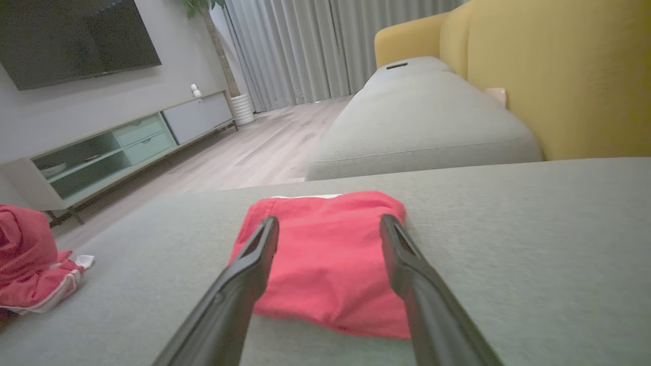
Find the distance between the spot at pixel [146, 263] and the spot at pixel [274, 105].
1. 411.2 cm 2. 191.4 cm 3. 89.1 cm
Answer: 1
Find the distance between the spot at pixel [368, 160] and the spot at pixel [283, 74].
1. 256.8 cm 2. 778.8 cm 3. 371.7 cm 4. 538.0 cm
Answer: 3
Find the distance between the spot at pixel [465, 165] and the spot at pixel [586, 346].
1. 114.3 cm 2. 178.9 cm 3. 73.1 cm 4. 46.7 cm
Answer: 4
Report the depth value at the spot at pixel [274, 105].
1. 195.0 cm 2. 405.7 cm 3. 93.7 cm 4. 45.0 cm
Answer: 2
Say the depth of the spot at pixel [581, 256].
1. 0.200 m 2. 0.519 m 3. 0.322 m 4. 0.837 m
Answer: 1
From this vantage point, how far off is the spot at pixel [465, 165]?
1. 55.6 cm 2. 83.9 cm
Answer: 1
